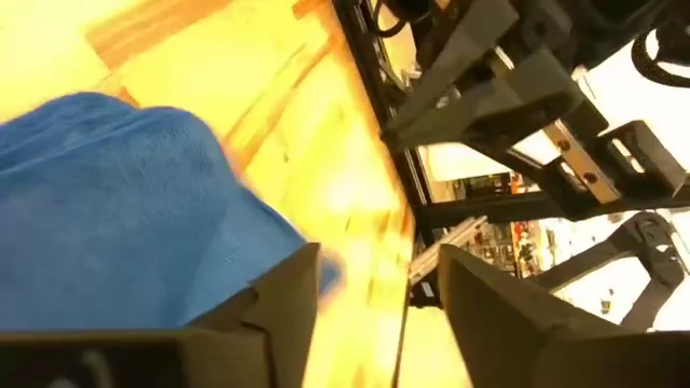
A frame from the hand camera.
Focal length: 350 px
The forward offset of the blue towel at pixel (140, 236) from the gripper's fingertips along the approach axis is 3.5 centimeters.
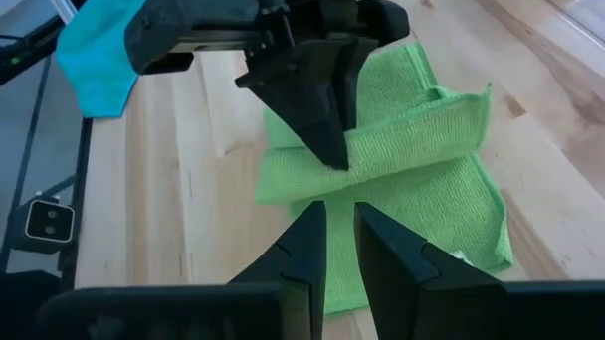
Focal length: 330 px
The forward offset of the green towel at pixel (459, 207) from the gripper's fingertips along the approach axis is 10.8 centimeters.
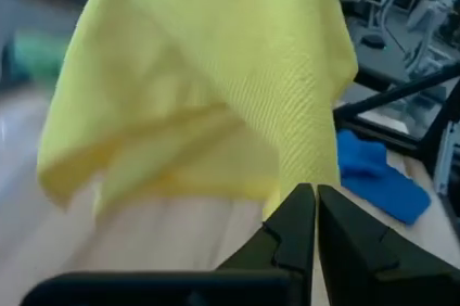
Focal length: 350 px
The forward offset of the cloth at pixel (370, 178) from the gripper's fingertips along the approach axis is 36.8 centimeters.
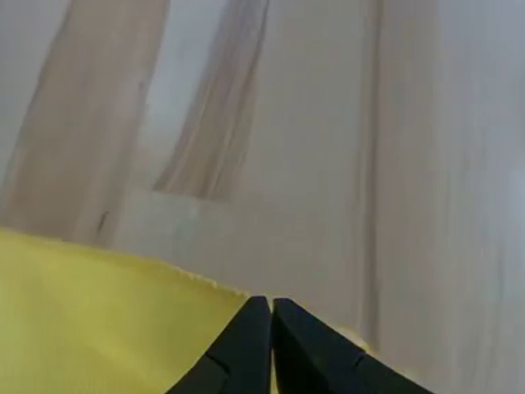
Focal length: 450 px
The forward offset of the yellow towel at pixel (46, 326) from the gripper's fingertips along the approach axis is 3.4 centimeters.
